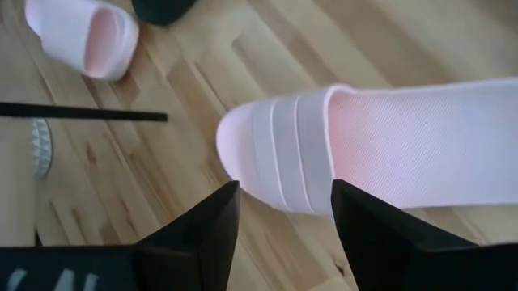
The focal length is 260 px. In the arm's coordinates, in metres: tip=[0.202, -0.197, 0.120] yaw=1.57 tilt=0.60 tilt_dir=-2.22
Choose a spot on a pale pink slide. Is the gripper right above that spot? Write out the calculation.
Pale pink slide: pixel (380, 145)
Spot straight below the gripper: (353, 167)
Gap right in the picture ≈ 0.023 m
Gap up in the picture ≈ 0.018 m
Picture right, in the arm's axes = (cos(yaw), sin(yaw)) = (cos(1.57), sin(1.57)) = (0.001, 1.000)
Picture up, in the arm's axes = (-sin(yaw), cos(yaw)) = (-1.000, 0.001)
Move = gap right × picture right + gap up × picture up = 0.023 × (0.001, 1.000) + 0.018 × (-1.000, 0.001) = (-0.018, 0.023) m
Target = tip + move = (0.202, -0.197) + (-0.018, 0.023) = (0.184, -0.174) m
Distance to move = √((-0.018)² + 0.023²) = 0.029 m
Lined up (within 0.02 m)? 0.029 ≥ 0.02, so no
